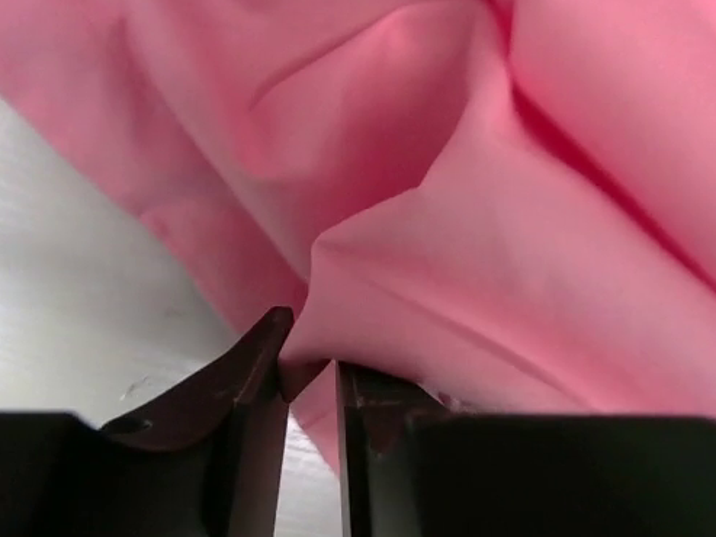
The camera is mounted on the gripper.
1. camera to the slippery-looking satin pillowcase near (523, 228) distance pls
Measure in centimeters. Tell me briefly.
Relative to the camera, the slippery-looking satin pillowcase near (523, 228) sits at a depth of 10.9cm.
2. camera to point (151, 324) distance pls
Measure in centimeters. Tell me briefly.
Relative to the camera, point (151, 324) sits at a depth of 15.8cm.
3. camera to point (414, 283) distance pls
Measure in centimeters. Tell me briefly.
Relative to the camera, point (414, 283) sits at a depth of 11.2cm.
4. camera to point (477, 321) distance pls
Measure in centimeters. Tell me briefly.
Relative to the camera, point (477, 321) sits at a depth of 11.1cm.
